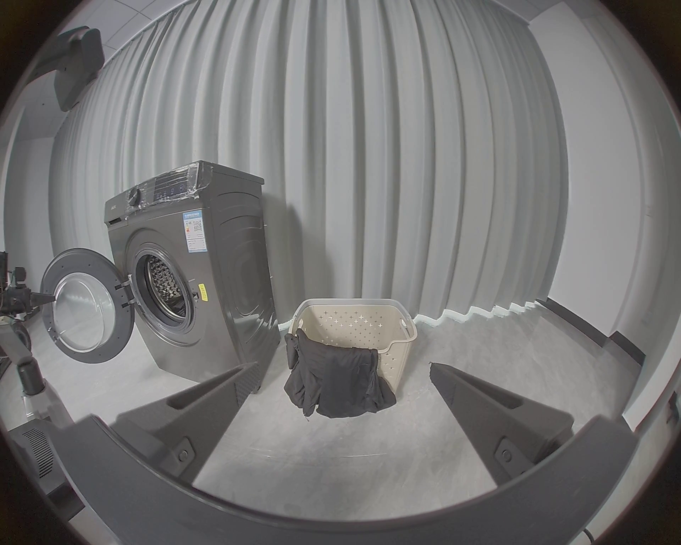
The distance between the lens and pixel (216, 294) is 0.471 m.
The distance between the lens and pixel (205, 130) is 0.735 m.
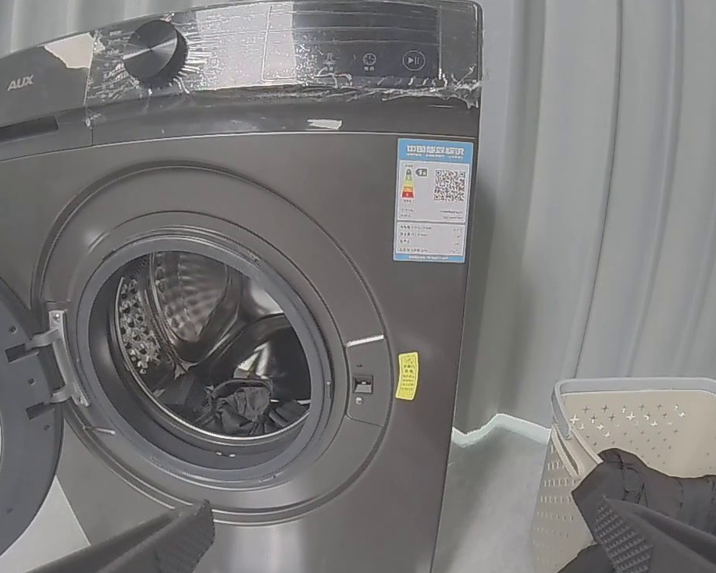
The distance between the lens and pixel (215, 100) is 0.345 m.
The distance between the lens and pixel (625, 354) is 0.943 m.
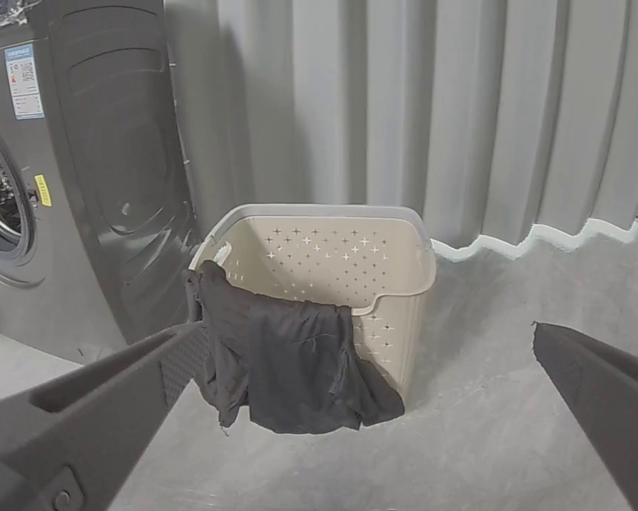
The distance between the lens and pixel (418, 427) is 0.683 m.
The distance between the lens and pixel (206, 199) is 1.082 m.
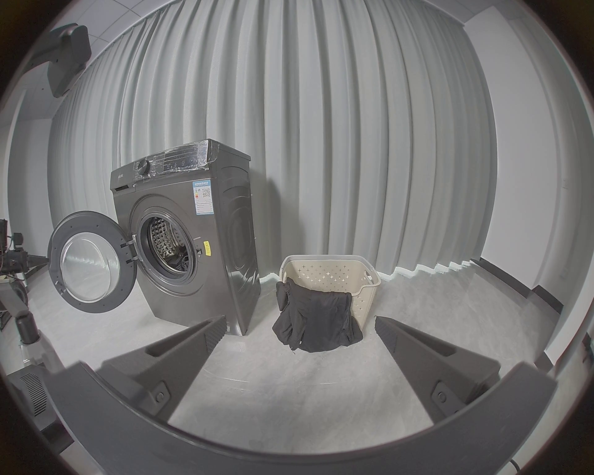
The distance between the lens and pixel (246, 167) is 0.749 m.
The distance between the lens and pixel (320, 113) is 0.809 m.
